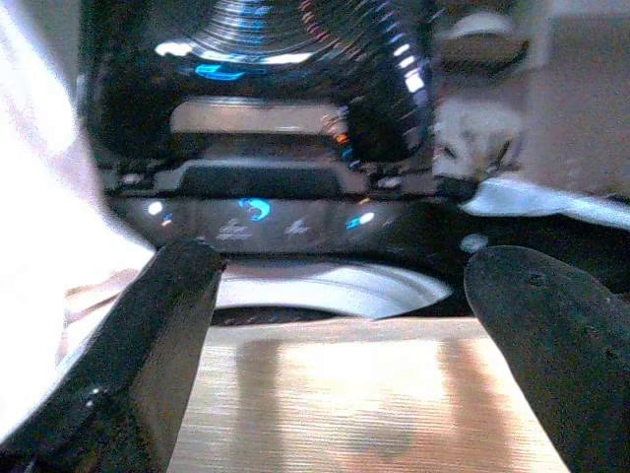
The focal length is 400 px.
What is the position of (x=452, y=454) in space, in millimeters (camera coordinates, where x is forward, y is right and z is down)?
(120, 42, 67)

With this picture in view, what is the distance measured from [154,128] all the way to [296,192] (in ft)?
0.634

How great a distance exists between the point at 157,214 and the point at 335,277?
0.229 metres

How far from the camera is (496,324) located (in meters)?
0.092

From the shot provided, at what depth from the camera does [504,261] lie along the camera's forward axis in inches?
3.48

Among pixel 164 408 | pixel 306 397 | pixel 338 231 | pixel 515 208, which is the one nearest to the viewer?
pixel 164 408

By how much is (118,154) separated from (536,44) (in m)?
0.968

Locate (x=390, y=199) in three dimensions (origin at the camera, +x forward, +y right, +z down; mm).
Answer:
(479, 90, -39)

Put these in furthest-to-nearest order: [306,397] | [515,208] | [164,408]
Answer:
[515,208]
[306,397]
[164,408]

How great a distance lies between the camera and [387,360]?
12.6 cm

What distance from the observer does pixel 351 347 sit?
0.127m

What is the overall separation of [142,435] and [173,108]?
0.496 metres

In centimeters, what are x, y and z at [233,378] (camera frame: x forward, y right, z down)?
(12.7, -2.6, 4.7)

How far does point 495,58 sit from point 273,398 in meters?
1.065

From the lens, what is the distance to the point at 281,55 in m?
0.512

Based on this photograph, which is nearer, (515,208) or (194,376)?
(194,376)

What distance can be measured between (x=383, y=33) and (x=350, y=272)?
0.307 m

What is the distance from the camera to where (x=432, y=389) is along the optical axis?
124 millimetres

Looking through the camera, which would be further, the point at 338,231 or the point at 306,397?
the point at 338,231

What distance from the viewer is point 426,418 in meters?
0.123

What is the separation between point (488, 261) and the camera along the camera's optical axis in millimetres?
94

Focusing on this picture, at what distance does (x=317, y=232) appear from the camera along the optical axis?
483mm

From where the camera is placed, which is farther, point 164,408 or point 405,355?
point 405,355
